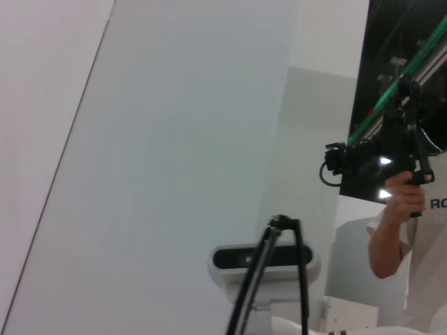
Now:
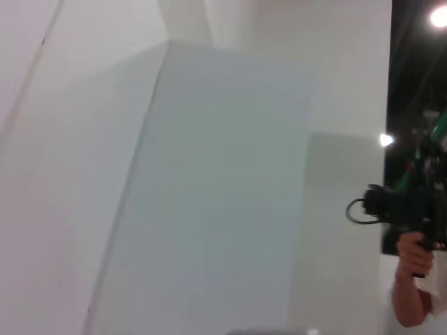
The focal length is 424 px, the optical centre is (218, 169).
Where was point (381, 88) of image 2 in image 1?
[359, 27]
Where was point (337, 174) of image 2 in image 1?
[306, 115]
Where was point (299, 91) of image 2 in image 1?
[284, 14]
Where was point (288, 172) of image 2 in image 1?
[265, 103]
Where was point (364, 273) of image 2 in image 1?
[323, 214]
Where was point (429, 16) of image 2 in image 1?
out of view
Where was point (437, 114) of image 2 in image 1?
[404, 61]
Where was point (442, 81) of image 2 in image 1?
[413, 28]
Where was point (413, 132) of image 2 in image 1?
[379, 78]
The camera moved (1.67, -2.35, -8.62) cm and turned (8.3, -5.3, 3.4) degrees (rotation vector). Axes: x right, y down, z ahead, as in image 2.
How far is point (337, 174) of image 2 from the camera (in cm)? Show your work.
Match in image 1: (306, 115)
Lens distortion: small
Corrected for the turn = (306, 115) rotated by (-8.3, 5.3, -3.4) degrees = (345, 170)
Parallax in x = 345 - 337 = 8 px, too small to triangulate
Depth by eye: about 220.3 cm
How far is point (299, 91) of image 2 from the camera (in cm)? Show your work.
Match in image 1: (284, 14)
Lens distortion: small
Corrected for the turn = (284, 14) rotated by (-8.3, 5.3, -3.4) degrees = (314, 74)
Parallax in y = 74 - 91 = -17 px
Pixels from centre = 74 - 169 = -95 px
Depth = (focal length * move down - pixels from centre * move ahead) / parallax = (424 * (-2.35) - (-95) * (-8.62)) / (-17) = (-996.4 - 818.9) / (-17) = -1815.3 / (-17) = 106.8 cm
